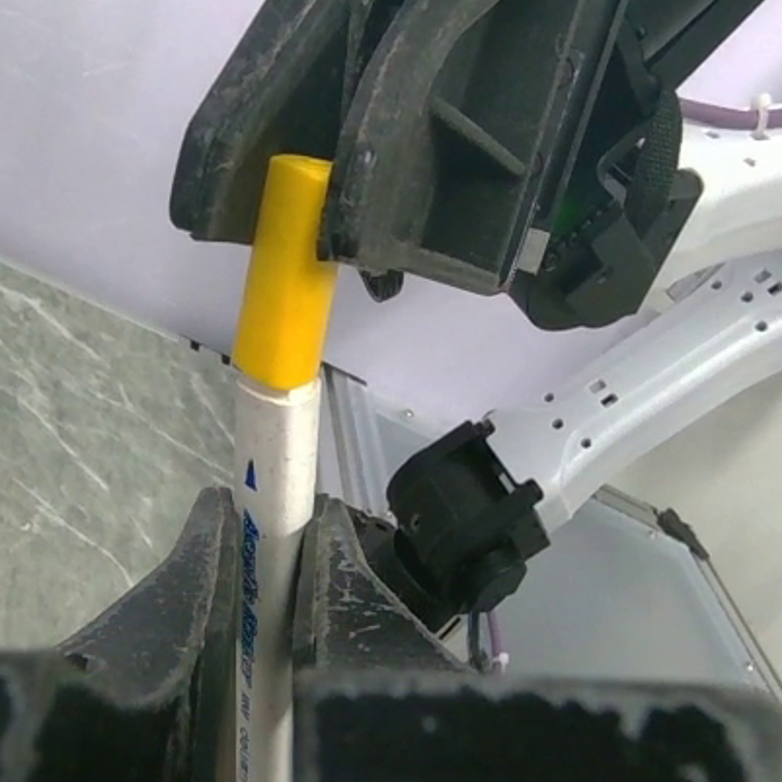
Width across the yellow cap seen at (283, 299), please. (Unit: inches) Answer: 0.5 inches or so.
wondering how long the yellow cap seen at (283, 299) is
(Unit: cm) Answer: That's around 3.1 centimetres.
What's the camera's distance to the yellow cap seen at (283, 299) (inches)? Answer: 4.4 inches, roughly.
